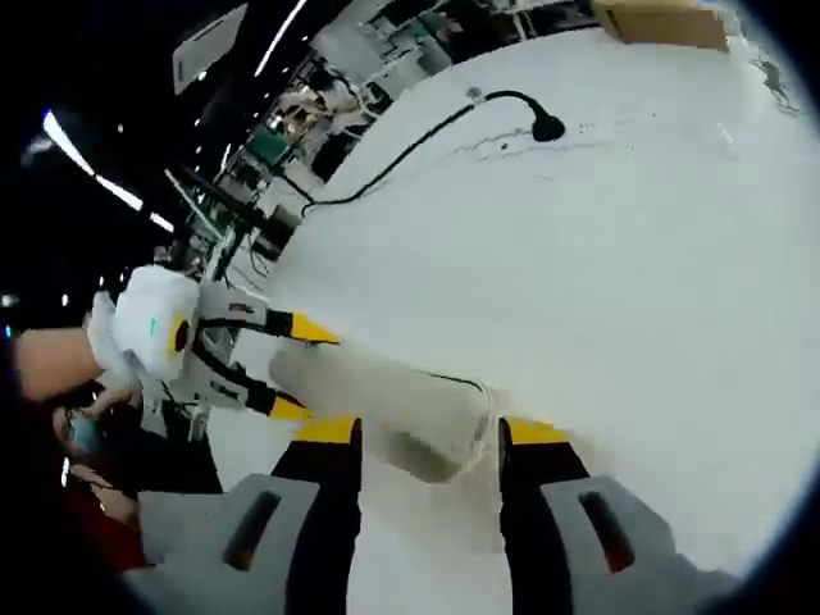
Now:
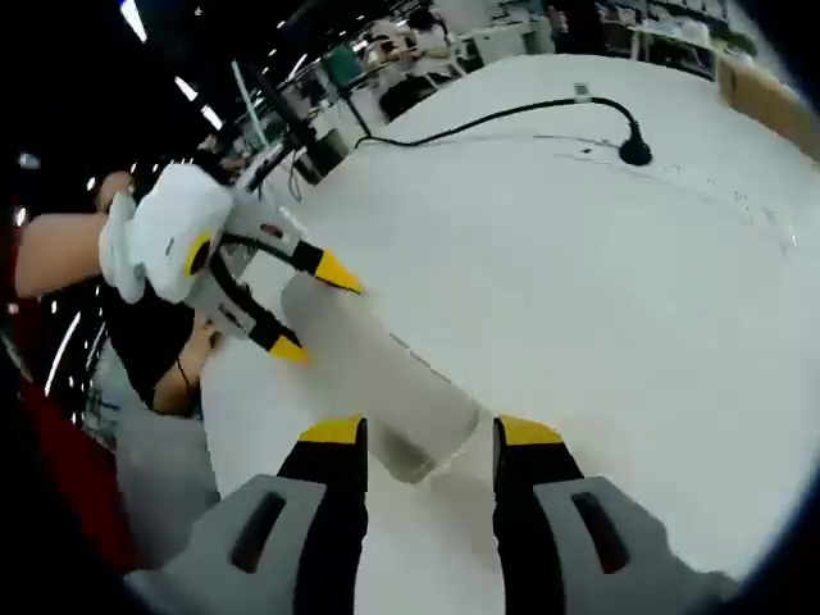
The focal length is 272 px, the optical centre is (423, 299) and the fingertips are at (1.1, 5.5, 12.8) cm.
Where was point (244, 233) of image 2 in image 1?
[216, 316]
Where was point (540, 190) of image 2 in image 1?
[475, 196]
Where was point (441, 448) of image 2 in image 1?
[459, 450]
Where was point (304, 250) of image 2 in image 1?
[273, 317]
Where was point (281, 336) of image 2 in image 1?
[277, 399]
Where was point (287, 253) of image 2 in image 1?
[260, 323]
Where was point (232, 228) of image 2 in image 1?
[205, 314]
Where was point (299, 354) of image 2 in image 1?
[300, 412]
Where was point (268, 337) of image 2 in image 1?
[265, 403]
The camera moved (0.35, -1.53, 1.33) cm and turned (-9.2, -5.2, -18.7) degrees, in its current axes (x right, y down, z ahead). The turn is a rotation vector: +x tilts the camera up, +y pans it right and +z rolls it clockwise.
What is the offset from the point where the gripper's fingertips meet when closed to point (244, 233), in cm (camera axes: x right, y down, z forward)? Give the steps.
Match in image 1: (216, 316)
Lens distortion: too large to triangulate
Estimated depth ≈ 17.3 cm
Right of the camera ≈ -13.9 cm
Down from the camera ≈ -5.1 cm
Offset = (right, down, depth) − fingertips = (-13.9, -5.1, 17.3) − (1.1, 5.5, 12.8) = (-15.0, -10.6, 4.5) cm
If I closed now, would that point be between the fingertips? no
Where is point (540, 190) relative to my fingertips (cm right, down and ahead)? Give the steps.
Match in image 1: (475, 196)
Lens distortion: too large to triangulate
Estimated depth ≈ 20.7 cm
Right of the camera ≈ 10.1 cm
Down from the camera ≈ -9.5 cm
Offset = (right, down, depth) − fingertips = (10.1, -9.5, 20.7) − (1.1, 5.5, 12.8) = (9.0, -15.0, 7.9) cm
If I closed now, would that point be between the fingertips? no
